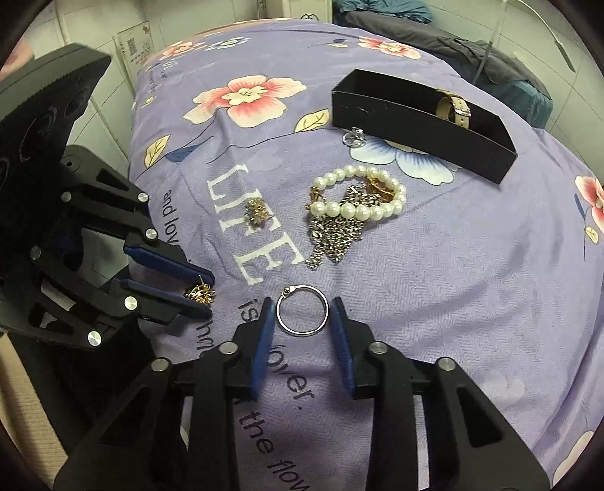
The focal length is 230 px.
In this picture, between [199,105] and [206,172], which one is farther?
[199,105]

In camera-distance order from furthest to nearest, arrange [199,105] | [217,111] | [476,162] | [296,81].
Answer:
[296,81] > [199,105] > [217,111] > [476,162]

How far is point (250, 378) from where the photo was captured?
68mm

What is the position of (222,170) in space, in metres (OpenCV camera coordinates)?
(-0.065, -0.062, 0.180)

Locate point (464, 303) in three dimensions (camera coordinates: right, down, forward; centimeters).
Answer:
(9.8, 3.5, 11.0)

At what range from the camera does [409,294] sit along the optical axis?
0.12 meters

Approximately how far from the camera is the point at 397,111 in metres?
0.17

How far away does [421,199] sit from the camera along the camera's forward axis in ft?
0.52

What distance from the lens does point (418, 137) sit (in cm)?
18.4

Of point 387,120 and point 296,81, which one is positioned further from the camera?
point 296,81

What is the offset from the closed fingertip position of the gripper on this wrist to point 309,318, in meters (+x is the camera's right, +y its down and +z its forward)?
(0.003, 0.004, -0.009)

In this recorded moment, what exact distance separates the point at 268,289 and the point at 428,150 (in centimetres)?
19.5

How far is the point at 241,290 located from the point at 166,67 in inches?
25.36

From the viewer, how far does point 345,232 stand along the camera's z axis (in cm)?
14.3

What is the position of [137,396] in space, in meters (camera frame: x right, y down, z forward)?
(-0.052, 0.048, 0.048)

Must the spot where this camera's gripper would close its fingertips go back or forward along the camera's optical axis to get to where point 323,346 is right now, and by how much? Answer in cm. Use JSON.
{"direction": "back", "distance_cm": 1.9}

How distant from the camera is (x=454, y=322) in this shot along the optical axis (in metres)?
0.10

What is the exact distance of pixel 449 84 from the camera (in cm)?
30.0

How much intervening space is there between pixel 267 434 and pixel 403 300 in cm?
10.2

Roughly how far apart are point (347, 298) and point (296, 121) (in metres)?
0.19

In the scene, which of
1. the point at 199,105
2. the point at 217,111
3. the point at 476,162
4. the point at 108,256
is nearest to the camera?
the point at 476,162

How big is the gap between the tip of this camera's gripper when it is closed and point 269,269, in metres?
0.03

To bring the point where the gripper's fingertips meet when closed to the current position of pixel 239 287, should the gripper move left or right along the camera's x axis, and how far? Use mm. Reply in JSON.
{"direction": "left", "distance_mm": 38}

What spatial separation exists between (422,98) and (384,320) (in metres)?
0.26

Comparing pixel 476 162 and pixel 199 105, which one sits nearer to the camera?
pixel 476 162

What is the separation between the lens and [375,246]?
0.457 feet

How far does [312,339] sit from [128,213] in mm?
128
